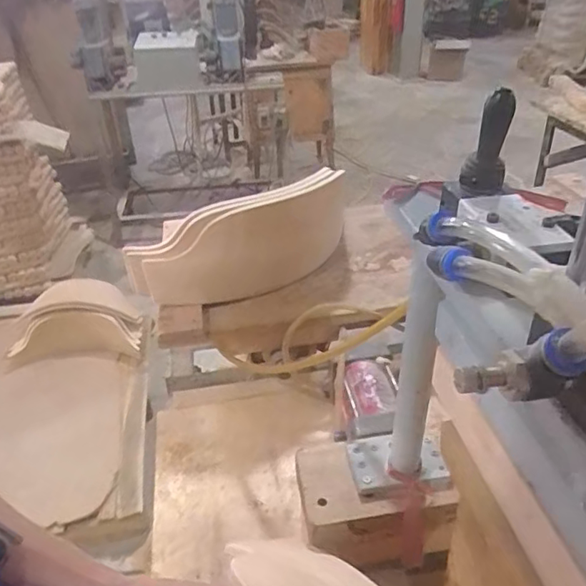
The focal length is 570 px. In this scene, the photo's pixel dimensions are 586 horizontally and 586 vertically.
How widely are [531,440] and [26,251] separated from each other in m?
2.649

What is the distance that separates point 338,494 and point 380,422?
0.201 m

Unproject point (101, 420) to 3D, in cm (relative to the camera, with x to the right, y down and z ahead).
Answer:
(-71.8, 47.9, 212.3)

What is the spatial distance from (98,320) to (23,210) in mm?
740

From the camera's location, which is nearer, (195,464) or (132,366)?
(195,464)

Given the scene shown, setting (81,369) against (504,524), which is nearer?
(504,524)

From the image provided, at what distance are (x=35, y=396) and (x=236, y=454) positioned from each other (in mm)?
1660

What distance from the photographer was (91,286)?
7.644 ft

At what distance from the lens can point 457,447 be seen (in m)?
0.397

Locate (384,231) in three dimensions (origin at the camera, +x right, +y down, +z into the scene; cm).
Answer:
(19.2, -12.8, 118.4)

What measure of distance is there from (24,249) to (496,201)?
2601 millimetres

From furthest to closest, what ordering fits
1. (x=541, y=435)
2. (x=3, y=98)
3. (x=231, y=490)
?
(x=3, y=98), (x=231, y=490), (x=541, y=435)

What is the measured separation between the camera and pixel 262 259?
99.8 cm

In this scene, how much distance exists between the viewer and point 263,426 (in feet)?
2.980

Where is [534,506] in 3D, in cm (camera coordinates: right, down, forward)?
(13.4, 11.8, 31.3)

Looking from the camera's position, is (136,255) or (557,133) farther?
(557,133)

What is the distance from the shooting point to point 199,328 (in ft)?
2.999

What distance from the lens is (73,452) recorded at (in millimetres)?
2100

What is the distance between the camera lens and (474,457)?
378mm

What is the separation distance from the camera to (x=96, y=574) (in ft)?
1.206

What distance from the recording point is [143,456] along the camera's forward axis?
1.889 meters

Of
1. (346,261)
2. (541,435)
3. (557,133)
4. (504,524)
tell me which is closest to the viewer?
(541,435)

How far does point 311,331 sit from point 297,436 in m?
0.182
